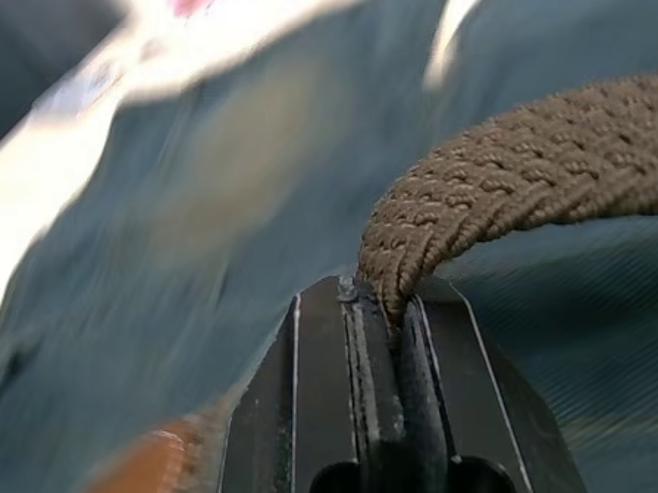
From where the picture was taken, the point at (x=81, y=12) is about 89.0 centimetres away.
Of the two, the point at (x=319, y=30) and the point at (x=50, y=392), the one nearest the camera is the point at (x=50, y=392).
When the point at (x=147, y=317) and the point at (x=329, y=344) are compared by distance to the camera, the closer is the point at (x=329, y=344).
